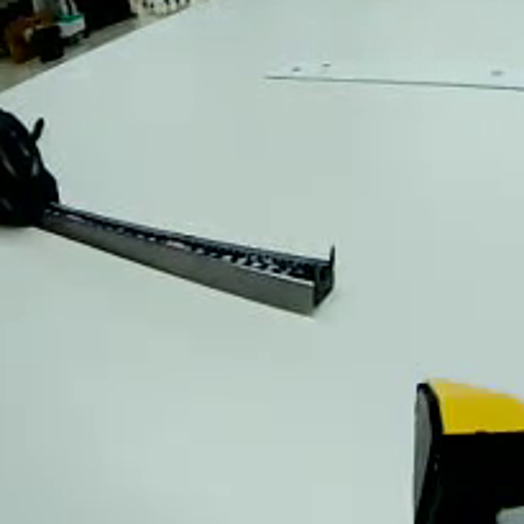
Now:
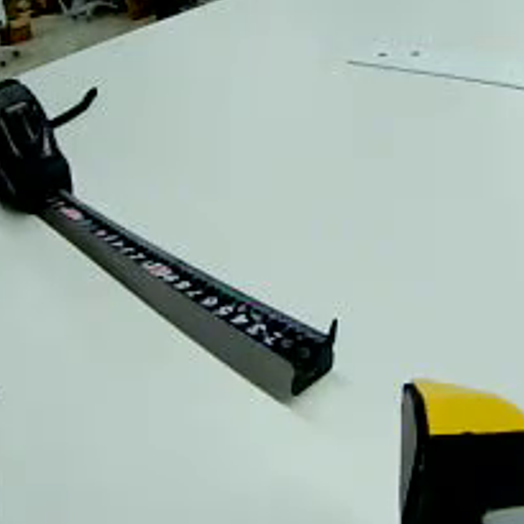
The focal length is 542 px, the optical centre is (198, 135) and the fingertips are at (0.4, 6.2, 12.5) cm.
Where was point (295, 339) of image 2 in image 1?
[304, 268]
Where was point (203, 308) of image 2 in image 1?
[222, 264]
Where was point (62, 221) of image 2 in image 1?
[64, 226]
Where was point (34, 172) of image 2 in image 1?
[29, 188]
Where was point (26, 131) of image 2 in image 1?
[22, 152]
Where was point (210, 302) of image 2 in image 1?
[227, 259]
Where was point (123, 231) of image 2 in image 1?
[127, 224]
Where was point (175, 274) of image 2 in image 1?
[188, 246]
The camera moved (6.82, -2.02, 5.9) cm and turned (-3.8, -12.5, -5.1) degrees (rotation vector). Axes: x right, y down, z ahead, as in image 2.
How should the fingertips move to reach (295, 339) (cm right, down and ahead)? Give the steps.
Match in image 1: (304, 268)
Lens distortion: noticeable, but triangulation still works here
Corrected for the turn = (304, 268) rotated by (3.8, 12.5, 5.1) degrees = (420, 253)
Parallax in x = 420 - 295 = 125 px
Pixels from centre = 420 - 198 = 222 px
Depth = (focal length × move right - pixels from centre × move ahead) / parallax = (542 × 6.82 - 222 × 5.9) / 125 = (3696.44 - 1309.8) / 125 = 2386.64 / 125 = 19.1 cm
Right of the camera ≈ 3.6 cm
Down from the camera ≈ 7.7 cm
From the fingertips = (right, down, depth) - fingertips = (3.6, 7.7, 19.1) - (0.4, 6.2, 12.5) = (3.2, 1.5, 6.6) cm
Would closing now pinch that exact spot? no
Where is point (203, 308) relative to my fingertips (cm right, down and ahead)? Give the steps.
Match in image 1: (222, 264)
Lens distortion: small
Corrected for the turn = (222, 264) rotated by (3.8, 12.5, 5.1) degrees = (332, 237)
Parallax in x = 332 - 203 = 129 px
Pixels from centre = 332 - 198 = 134 px
Depth = (focal length × move right - pixels from centre × move ahead) / parallax = (542 × 6.82 - 134 × 5.9) / 129 = (3696.44 - 790.6) / 129 = 2905.84 / 129 = 22.5 cm
Right of the camera ≈ 0.2 cm
Down from the camera ≈ 7.5 cm
From the fingertips = (right, down, depth) - fingertips = (0.2, 7.5, 22.5) - (0.4, 6.2, 12.5) = (-0.2, 1.3, 10.0) cm
Would closing now pinch that exact spot? no
